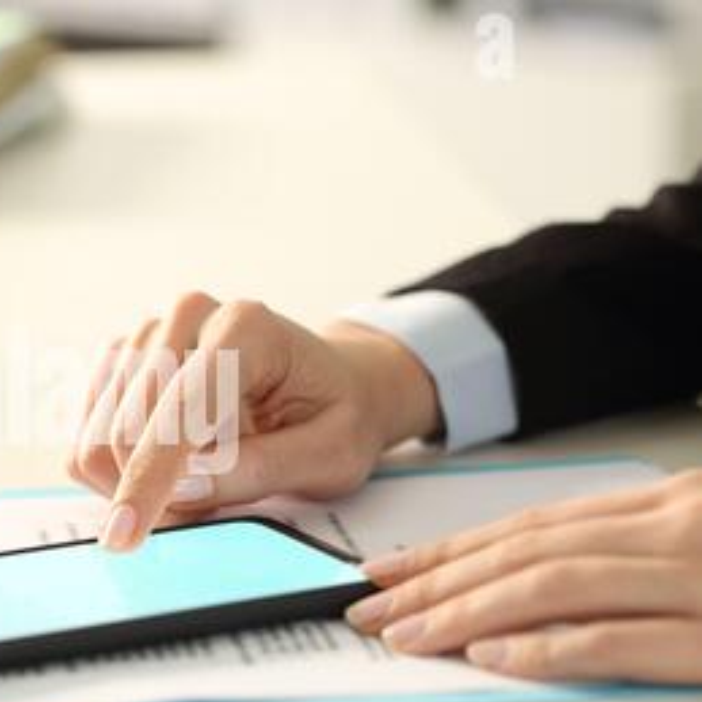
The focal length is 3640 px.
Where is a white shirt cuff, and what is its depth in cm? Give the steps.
Location: (451, 361)
Endpoints: (399, 296), (510, 432)
Span in the image = sqrt((510 - 399)^2 + (432 - 296)^2) = 176 px
Physical span ≈ 5.3 cm
Distance = focal length * physical span / span in the image = 3640 * 5.3 / 176 = 109.6 cm
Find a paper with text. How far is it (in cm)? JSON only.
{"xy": [85, 681], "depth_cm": 87.6}
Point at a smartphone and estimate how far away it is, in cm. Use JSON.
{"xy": [52, 605], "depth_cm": 90.1}
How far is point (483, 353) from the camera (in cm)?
111.0
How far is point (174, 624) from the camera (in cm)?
89.2
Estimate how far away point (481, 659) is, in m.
0.880
